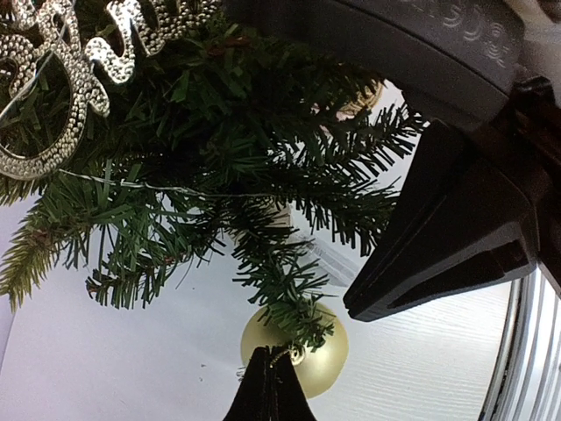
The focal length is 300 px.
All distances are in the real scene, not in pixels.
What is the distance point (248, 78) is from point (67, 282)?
1.527 ft

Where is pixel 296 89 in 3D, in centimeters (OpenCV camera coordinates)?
(0.6, -3.2, 7.7)

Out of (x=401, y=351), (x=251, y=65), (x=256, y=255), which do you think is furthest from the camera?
(x=401, y=351)

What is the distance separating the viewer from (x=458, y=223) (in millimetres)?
77

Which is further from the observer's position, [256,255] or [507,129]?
[256,255]

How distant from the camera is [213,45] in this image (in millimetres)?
63

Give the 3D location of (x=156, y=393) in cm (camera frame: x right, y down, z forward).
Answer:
(-14.4, 23.2, 30.1)

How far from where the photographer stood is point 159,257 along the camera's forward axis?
0.126 m

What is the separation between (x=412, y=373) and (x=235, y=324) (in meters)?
0.209

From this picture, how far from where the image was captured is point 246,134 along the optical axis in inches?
3.35

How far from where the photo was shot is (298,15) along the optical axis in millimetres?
31

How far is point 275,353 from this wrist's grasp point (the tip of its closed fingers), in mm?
10

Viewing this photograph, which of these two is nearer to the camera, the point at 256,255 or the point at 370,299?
the point at 370,299

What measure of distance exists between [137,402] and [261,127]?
38.5 cm

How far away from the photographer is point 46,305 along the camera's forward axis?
369 millimetres

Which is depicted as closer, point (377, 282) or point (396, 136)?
point (377, 282)

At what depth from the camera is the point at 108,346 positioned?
331mm

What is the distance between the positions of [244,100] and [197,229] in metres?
0.083

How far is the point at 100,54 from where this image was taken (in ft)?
0.166

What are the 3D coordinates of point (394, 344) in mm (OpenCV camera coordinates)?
(133, 152, 287)

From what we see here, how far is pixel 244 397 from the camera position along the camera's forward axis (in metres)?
0.064

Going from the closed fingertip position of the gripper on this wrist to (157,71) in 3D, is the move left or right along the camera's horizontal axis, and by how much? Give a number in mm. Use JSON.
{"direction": "left", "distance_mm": 27}

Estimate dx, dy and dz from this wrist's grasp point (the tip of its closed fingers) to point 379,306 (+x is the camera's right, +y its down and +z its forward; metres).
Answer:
(0.041, -0.014, 0.013)

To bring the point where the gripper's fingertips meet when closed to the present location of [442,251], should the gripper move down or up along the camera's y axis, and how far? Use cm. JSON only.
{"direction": "up", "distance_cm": 3.9}

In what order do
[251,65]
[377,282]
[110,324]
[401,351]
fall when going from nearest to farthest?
[251,65] < [377,282] < [401,351] < [110,324]

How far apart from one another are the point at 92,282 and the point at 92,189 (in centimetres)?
5.6
